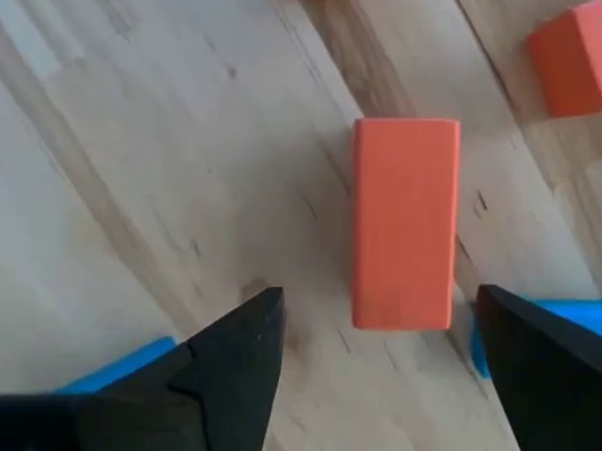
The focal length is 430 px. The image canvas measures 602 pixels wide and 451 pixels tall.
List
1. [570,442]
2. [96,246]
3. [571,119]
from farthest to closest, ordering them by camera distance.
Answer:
[96,246] > [571,119] > [570,442]

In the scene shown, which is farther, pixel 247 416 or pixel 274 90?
pixel 274 90

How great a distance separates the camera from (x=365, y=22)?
0.464 feet

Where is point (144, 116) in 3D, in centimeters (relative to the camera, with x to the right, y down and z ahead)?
(-5.2, -3.7, 15.2)

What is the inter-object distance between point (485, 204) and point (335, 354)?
7.7 centimetres

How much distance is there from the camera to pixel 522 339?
7.8 cm

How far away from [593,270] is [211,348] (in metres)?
0.14

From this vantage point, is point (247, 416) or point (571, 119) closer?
point (247, 416)

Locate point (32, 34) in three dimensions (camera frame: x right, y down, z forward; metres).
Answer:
(-0.088, -0.063, 0.151)

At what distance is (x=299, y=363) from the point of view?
162mm

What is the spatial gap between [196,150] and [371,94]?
63mm

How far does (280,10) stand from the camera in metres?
0.14

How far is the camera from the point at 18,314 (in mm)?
168

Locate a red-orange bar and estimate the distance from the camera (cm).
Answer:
[405, 222], 12.1 cm

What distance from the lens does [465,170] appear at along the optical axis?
0.15 m

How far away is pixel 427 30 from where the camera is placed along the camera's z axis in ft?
0.46

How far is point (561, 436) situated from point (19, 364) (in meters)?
0.18

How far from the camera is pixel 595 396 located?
0.192 feet
